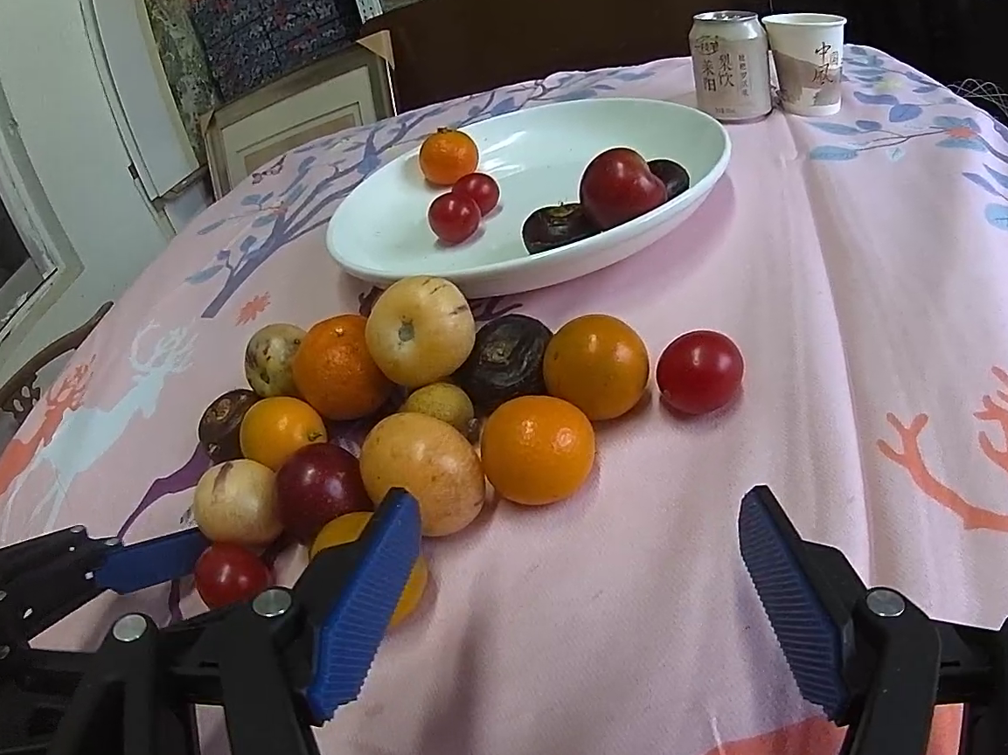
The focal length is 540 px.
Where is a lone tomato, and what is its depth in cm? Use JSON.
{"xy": [699, 372], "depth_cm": 18.2}
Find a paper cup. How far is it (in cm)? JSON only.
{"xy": [809, 62], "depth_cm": 36.0}
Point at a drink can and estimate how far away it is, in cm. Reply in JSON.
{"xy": [730, 65], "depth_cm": 37.2}
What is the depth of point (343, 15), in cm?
109.8
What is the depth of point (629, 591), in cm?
14.9
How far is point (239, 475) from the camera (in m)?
0.172
